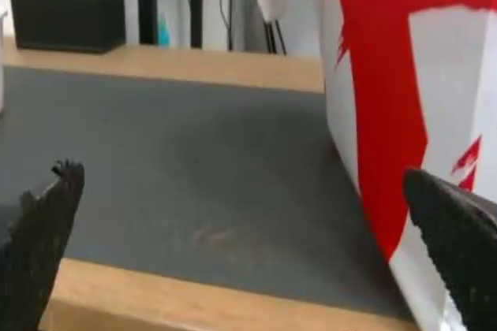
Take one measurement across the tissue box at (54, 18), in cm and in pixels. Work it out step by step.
True size ≈ 22.8 cm
Opposite edges: (13, 17), (125, 20)
Size in the image = √((125 - 13)² + (20 - 17)²) = 112 px
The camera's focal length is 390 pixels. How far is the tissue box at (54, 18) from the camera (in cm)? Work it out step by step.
Distance = focal length × true size / size in the image = 390 × 22.8 / 112 = 79.4 cm
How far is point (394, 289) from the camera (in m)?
0.26
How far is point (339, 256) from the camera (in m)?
0.29
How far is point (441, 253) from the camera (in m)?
0.11
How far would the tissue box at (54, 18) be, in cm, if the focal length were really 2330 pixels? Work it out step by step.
Distance = focal length × true size / size in the image = 2330 × 22.8 / 112 = 474.3 cm
